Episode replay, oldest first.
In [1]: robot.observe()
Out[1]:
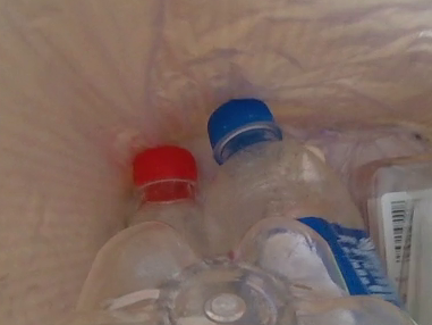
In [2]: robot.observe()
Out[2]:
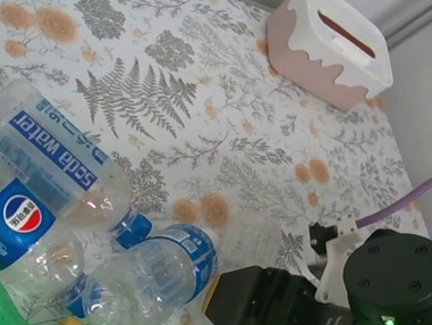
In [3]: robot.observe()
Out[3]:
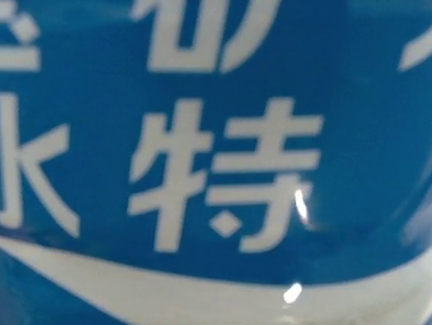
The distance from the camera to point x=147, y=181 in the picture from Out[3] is 5.8 cm.
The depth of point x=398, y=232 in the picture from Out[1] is 17.3 cm.
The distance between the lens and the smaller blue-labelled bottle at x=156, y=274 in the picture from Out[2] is 34.2 cm.
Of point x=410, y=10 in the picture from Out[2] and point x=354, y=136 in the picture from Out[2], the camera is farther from point x=410, y=10 in the picture from Out[2].
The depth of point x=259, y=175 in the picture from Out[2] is 56.0 cm.
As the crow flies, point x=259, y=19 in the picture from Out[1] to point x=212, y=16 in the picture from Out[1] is 1.6 cm.
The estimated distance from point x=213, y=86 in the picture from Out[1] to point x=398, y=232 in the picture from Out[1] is 9.4 cm.
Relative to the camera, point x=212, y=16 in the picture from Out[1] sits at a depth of 14.1 cm.
